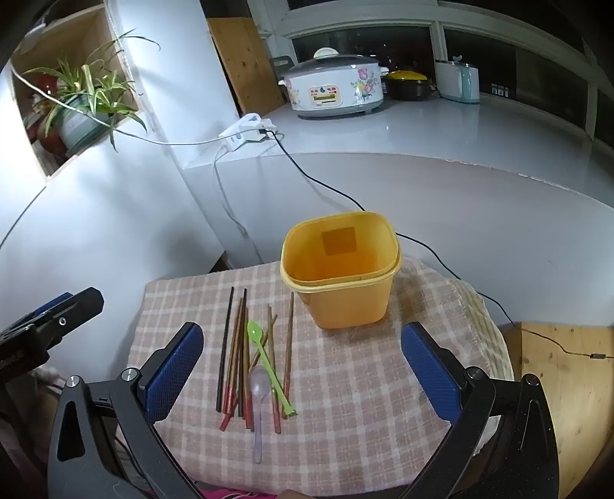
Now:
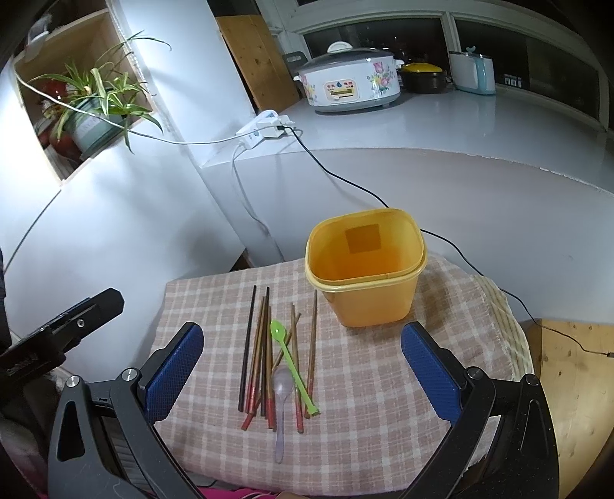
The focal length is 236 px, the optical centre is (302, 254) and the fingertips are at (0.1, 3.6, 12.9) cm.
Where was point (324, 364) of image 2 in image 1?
[300, 364]
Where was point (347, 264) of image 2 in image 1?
[323, 265]
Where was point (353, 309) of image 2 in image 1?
[329, 311]
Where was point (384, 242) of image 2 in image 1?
[360, 245]
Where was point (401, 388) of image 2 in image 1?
[377, 388]
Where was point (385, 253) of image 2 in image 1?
[361, 256]
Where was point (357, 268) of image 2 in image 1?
[333, 270]
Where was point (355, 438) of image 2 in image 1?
[332, 438]
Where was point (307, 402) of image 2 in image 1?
[284, 402]
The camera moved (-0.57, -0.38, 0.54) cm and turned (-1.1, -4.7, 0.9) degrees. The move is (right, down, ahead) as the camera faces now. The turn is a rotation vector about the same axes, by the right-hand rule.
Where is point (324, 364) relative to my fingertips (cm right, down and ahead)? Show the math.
Same point in image 1: (300, 364)
Lens distortion: small
With the camera's turn undone = (300, 364) rotated by (1.1, 4.7, -0.9) degrees = (321, 359)
Shift in y = 359 − 364 = -5 px, too small to triangulate
Depth ≈ 31.7 cm
Right of the camera ≈ 3.1 cm
Down from the camera ≈ 16.0 cm
From the fingertips = (right, down, depth) − fingertips = (3.1, 16.0, 31.7) − (0.1, 3.6, 12.9) = (3.0, 12.4, 18.8) cm
Would closing now pinch that exact spot? no
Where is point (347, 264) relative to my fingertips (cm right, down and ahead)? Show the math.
Same point in image 1: (323, 265)
Lens distortion: small
With the camera's turn undone = (323, 265) rotated by (1.1, 4.7, -0.9) degrees = (343, 260)
Shift in x = 343 − 347 = -4 px, too small to triangulate
Depth ≈ 36.1 cm
Right of the camera = (x − centre x) × depth / focal length = (347 − 302) × 36.1 / 236 = 6.9 cm
Down from the camera = (y − centre y) × depth / focal length = (264 − 254) × 36.1 / 236 = 1.5 cm
From the fingertips = (right, down, depth) − fingertips = (6.9, 1.5, 36.1) − (0.1, 3.6, 12.9) = (6.8, -2.1, 23.2) cm
Would closing now pinch that exact spot? no
